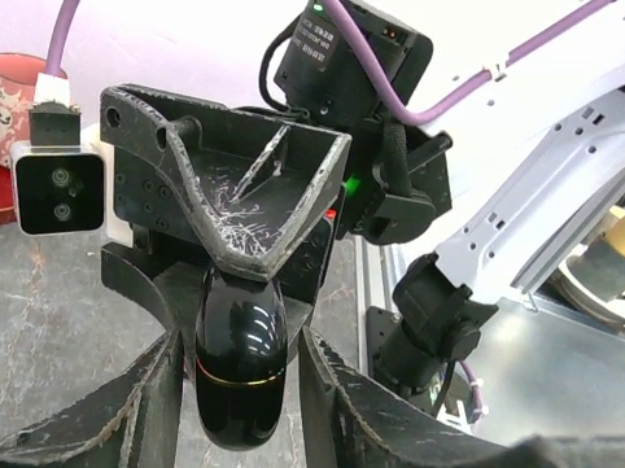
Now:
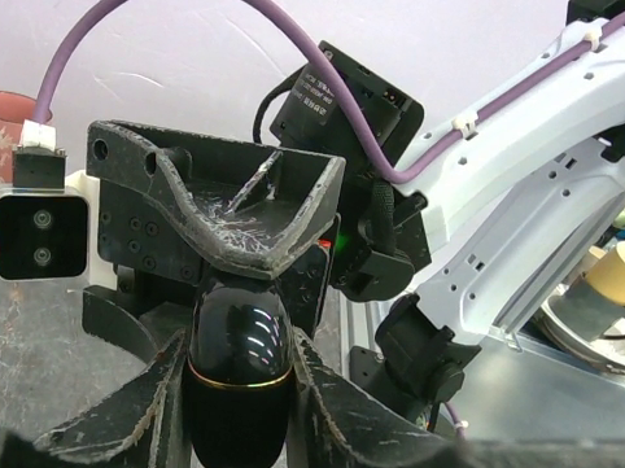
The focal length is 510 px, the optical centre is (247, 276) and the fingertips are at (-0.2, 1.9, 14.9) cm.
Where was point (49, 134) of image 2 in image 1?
[63, 87]
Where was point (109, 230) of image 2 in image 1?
[124, 190]
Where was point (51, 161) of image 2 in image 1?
[66, 118]
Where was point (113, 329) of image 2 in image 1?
[131, 289]
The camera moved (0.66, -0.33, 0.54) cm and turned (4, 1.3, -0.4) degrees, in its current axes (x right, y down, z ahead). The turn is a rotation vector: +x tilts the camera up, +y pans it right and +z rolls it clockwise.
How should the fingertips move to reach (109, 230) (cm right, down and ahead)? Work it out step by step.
In image 1: (124, 190)
Lens distortion: small
With the camera's turn undone = (124, 190) rotated by (-4, -1.3, 0.4) degrees = (113, 225)
Disparity in y = 225 - 230 = -5 px, too small to triangulate
Depth by eye ~ 21.8 cm
Right of the camera = (x - centre x) * depth / focal length = (109 - 247) * 21.8 / 510 = -5.9 cm
Down from the camera = (y - centre y) * depth / focal length = (230 - 276) * 21.8 / 510 = -2.0 cm
Offset = (right, down, depth) - fingertips = (-5.9, -2.0, 21.8) - (-0.2, 1.9, 14.9) = (-5.7, -3.9, 6.9) cm
Between the fingers? no
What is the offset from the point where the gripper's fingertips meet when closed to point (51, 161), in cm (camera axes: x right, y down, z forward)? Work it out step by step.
In image 1: (66, 118)
Lens distortion: small
With the camera's turn undone = (66, 118) rotated by (-4, -1.3, 0.4) degrees = (57, 154)
Disparity in y = 154 - 161 = -7 px, too small to triangulate
Depth by eye ~ 23.2 cm
Right of the camera = (x - centre x) * depth / focal length = (51 - 247) * 23.2 / 510 = -8.9 cm
Down from the camera = (y - centre y) * depth / focal length = (161 - 276) * 23.2 / 510 = -5.2 cm
Offset = (right, down, depth) - fingertips = (-8.9, -5.2, 23.2) - (-0.2, 1.9, 14.9) = (-8.7, -7.1, 8.3) cm
Between the fingers? no
